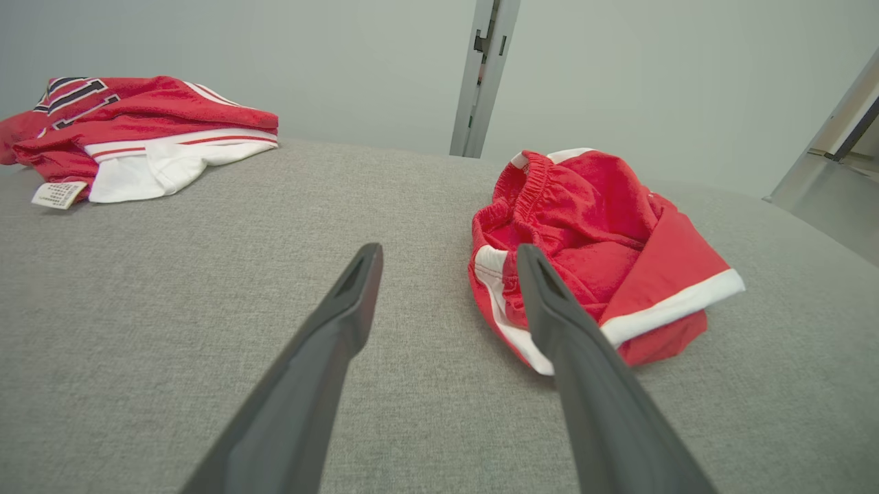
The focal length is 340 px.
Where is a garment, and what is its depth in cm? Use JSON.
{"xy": [639, 266], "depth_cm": 20.9}
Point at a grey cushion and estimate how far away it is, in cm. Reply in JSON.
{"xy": [163, 289], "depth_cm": 20.4}
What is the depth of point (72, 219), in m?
0.240
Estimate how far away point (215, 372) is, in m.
0.172
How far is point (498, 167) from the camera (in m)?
0.452
